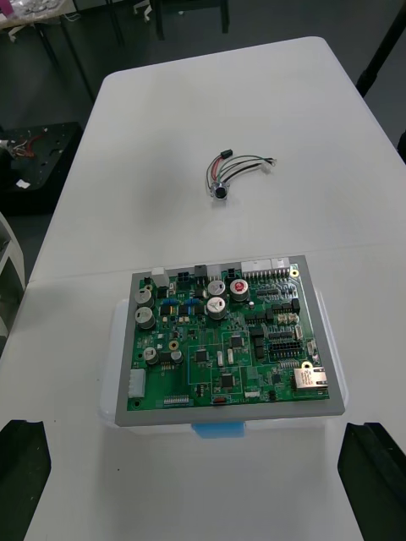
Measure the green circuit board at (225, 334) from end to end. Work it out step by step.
True span ≈ 16.9 cm
Endpoints: (133, 340), (312, 330)
Span in pixels = √((312 − 133)² + (340 − 330)²) = 179 px
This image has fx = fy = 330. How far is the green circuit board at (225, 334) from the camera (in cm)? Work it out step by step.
Distance = focal length × true span / span in pixels = 330 × 16.9 / 179 = 31.2 cm
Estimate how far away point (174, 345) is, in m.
0.316
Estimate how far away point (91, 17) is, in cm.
412.6
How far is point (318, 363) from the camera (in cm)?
28.3
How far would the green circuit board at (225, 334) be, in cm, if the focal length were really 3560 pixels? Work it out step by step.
Distance = focal length × true span / span in pixels = 3560 × 16.9 / 179 = 336.1 cm
